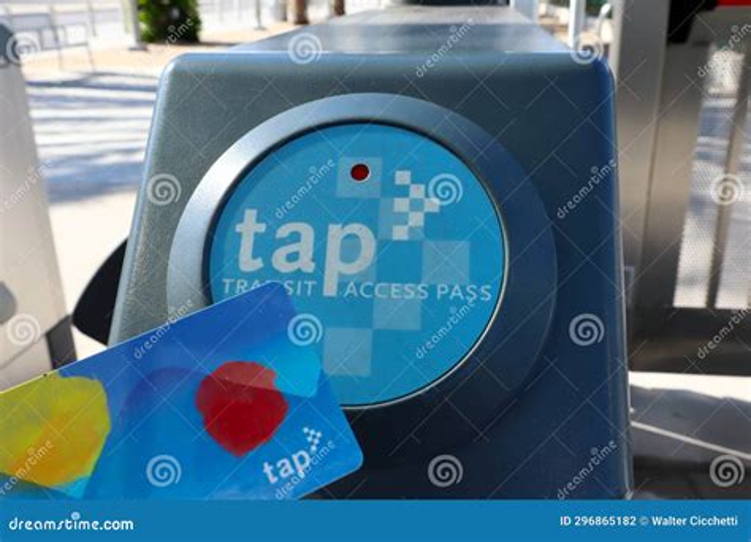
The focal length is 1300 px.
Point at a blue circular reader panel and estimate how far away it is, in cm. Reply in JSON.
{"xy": [366, 254], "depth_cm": 48.4}
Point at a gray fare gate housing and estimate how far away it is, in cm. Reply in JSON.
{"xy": [515, 183], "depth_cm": 48.5}
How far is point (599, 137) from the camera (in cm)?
49.4
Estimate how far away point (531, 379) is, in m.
0.47
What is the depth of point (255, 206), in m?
0.49
